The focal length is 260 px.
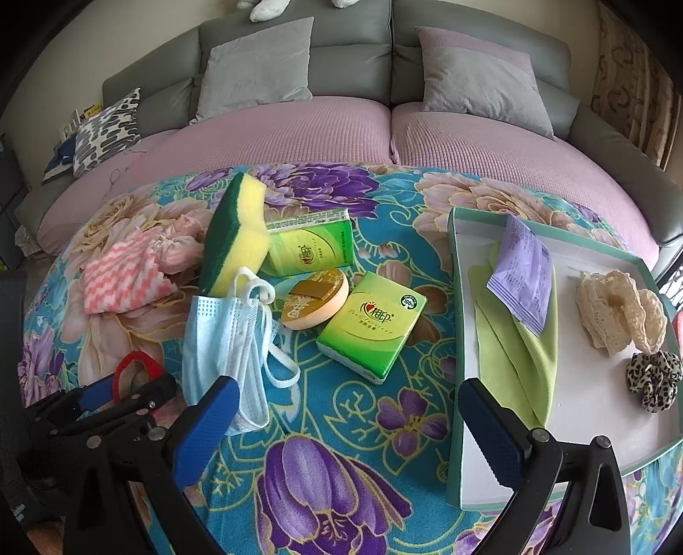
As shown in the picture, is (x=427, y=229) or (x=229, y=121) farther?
(x=229, y=121)

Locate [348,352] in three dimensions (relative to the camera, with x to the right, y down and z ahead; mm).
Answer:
(2, 30, 150)

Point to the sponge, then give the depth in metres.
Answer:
(234, 235), 0.145 metres

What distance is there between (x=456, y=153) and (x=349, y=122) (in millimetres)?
228

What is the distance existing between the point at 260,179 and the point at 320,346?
257mm

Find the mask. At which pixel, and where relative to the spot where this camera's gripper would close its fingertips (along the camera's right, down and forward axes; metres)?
[226,337], offset (-0.068, -0.016, 0.006)

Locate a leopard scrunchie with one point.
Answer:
(653, 380)

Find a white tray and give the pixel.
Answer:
(597, 427)

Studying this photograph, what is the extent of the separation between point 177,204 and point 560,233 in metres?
0.47

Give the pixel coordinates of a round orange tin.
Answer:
(313, 305)

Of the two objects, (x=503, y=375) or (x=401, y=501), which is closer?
(x=401, y=501)

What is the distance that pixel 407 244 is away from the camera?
8.99 inches

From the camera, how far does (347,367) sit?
16.7 centimetres

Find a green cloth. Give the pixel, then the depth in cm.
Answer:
(521, 354), 15.4 cm

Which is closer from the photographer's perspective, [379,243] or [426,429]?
[426,429]

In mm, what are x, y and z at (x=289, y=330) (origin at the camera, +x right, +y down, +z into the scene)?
(-40, 21, 182)

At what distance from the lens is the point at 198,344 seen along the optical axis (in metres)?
0.13

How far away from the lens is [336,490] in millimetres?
124

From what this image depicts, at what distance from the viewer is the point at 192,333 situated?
0.449ft

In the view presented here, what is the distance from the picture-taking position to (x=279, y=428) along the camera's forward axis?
146 mm

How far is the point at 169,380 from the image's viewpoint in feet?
0.49

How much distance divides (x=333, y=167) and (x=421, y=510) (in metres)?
0.37

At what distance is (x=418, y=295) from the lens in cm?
17.0
